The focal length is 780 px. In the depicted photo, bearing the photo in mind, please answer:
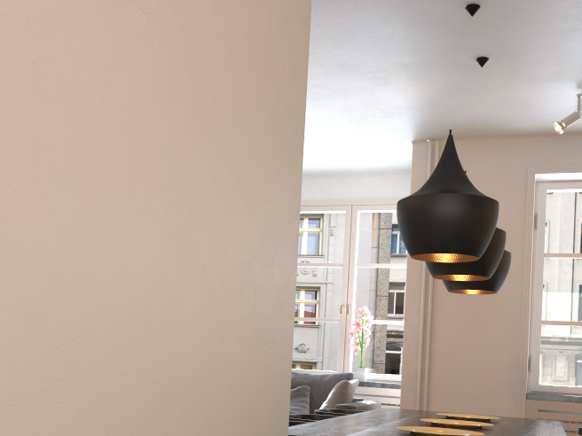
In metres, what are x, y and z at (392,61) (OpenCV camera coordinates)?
(0.61, -0.93, 4.95)

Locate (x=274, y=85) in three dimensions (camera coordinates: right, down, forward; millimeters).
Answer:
(-26, -196, 1212)

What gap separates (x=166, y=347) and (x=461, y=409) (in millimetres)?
5561

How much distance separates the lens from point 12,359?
1.95 feet

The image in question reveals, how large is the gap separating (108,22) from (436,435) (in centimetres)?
268

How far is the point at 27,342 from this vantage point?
0.61 meters

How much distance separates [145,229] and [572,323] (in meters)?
5.90

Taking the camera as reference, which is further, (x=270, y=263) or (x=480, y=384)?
(x=480, y=384)

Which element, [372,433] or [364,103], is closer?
[372,433]

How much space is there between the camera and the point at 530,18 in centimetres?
431

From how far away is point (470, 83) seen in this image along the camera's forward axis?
526 centimetres

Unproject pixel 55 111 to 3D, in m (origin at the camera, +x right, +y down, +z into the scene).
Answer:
(-0.20, -0.09, 0.66)

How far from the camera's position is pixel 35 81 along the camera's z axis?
640 mm

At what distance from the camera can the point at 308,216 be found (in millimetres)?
65297

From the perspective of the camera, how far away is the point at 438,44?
468cm

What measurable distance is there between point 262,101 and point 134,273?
448 millimetres

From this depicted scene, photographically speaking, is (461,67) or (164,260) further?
(461,67)

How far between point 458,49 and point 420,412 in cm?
217

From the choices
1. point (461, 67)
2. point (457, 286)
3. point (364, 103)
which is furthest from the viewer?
point (364, 103)

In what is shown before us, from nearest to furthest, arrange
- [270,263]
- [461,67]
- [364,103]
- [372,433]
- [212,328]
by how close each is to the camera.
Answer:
1. [212,328]
2. [270,263]
3. [372,433]
4. [461,67]
5. [364,103]

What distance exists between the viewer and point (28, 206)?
62 cm

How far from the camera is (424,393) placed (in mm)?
6118

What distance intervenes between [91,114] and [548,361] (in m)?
56.6
